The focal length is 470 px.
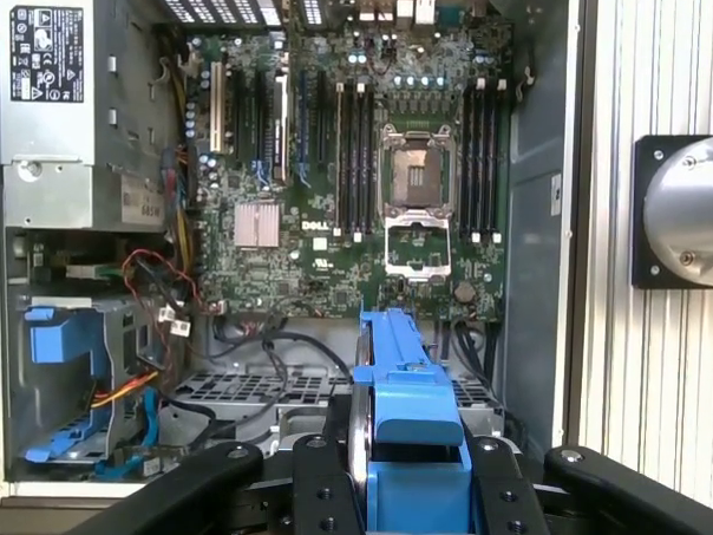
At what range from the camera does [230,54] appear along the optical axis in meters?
0.466

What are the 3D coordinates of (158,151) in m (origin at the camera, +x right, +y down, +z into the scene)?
(-0.180, -0.106, 0.424)

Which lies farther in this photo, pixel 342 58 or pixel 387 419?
pixel 342 58

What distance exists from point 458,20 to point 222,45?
0.235 meters

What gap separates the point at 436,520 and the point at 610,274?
1.573 ft

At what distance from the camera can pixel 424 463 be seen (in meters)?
0.102

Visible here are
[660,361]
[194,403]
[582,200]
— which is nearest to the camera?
[582,200]

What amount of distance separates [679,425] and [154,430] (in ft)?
1.741

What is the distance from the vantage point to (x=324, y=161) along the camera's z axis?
1.521ft

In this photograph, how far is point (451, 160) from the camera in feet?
1.536

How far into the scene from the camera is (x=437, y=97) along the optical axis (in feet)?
1.526

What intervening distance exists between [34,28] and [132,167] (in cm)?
10.9

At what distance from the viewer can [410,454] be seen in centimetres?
10.3

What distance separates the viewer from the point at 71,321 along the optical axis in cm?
35.0

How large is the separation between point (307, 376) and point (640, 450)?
369 mm

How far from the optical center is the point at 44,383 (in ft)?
1.220

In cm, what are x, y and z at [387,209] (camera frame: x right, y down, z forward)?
(3.1, -5.7, 46.6)

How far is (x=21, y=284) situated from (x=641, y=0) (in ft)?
2.056

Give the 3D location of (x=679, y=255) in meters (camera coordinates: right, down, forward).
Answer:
(0.323, -0.012, 0.466)

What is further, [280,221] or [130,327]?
[280,221]

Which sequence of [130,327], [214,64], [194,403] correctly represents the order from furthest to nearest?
[214,64]
[194,403]
[130,327]

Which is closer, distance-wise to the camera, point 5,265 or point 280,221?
point 5,265

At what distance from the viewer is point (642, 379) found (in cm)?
50.2
